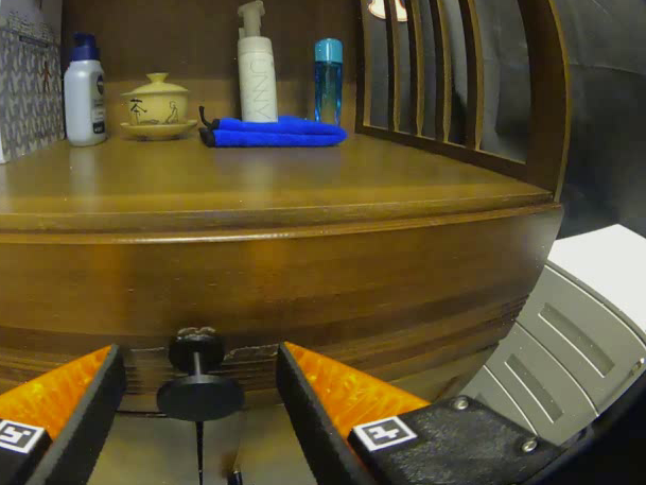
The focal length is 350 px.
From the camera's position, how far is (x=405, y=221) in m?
0.17

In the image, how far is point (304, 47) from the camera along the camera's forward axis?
16.97 inches

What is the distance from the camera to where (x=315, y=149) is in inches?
12.57

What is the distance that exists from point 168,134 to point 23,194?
215 millimetres

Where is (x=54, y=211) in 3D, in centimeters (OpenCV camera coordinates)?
(-11.1, -1.3, 11.4)

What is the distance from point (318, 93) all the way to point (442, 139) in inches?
6.40

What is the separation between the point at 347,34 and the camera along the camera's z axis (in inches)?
17.54

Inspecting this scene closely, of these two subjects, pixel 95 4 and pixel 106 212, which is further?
pixel 95 4

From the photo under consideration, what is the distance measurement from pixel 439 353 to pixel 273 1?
0.52m

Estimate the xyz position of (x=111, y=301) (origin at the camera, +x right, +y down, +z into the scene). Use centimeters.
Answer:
(-8.7, 3.2, 12.7)

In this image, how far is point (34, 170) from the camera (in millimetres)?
175

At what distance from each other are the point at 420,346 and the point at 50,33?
498mm

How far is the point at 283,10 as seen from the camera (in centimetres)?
39.2

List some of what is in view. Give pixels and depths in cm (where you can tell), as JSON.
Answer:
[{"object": "countertop", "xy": [188, 187], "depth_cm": 16.7}, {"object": "black knob", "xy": [199, 388]}, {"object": "drawer", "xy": [188, 298], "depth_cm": 14.0}]

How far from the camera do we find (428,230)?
0.580ft

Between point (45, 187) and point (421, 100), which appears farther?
point (421, 100)

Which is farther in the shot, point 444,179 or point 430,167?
point 430,167

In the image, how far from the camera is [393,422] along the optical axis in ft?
0.27
